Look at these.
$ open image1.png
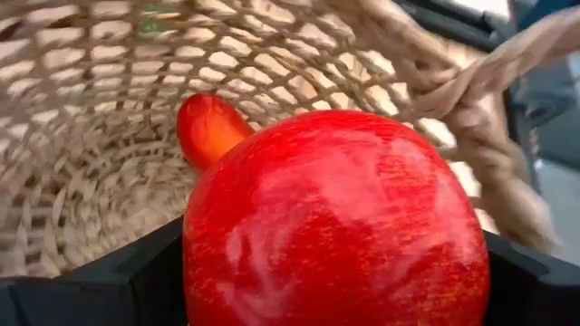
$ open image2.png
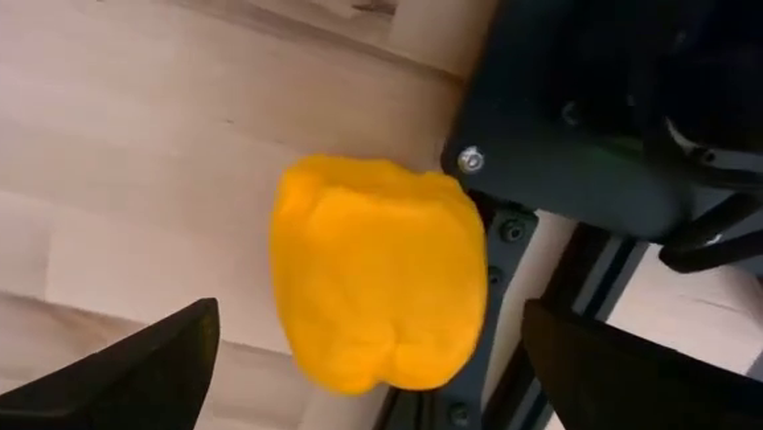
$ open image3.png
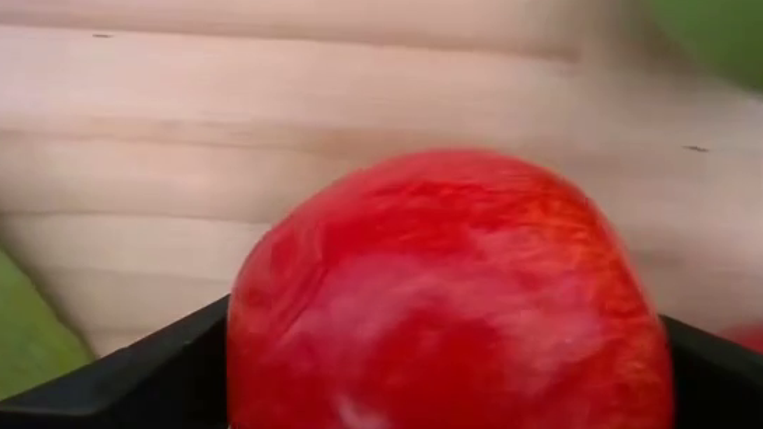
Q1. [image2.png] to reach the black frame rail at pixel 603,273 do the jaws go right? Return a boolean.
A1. true

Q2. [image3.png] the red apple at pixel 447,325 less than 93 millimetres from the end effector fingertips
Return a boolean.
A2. true

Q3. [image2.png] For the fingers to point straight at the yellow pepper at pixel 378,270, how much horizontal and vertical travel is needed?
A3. right: 2 millimetres; up: 5 millimetres

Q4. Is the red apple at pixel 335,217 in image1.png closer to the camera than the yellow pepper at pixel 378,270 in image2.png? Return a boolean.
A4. true

